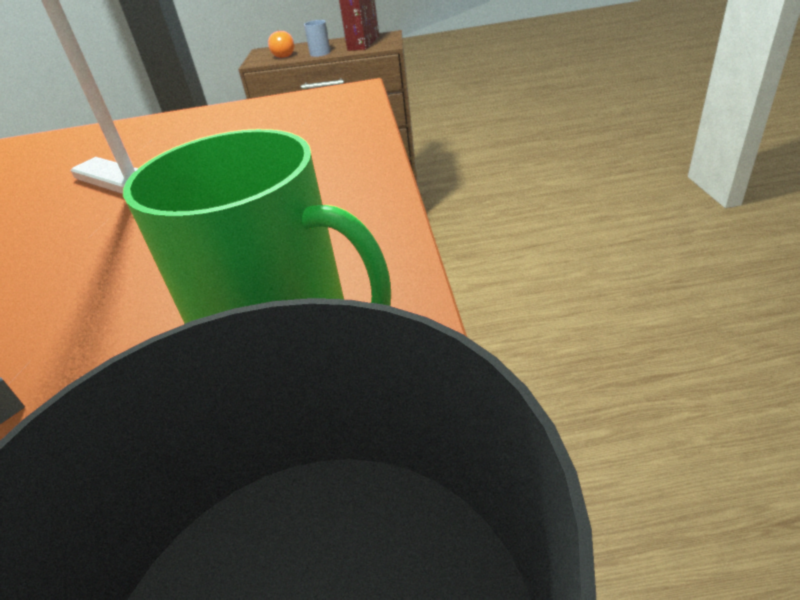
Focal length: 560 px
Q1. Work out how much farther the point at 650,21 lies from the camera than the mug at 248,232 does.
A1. 358.5 cm

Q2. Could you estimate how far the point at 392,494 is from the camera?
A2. 24.1 cm

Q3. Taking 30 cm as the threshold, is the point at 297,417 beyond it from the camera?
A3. No

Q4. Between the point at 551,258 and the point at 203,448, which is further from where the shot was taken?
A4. The point at 551,258

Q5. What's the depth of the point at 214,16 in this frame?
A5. 320.2 cm

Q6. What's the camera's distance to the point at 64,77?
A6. 279.3 cm

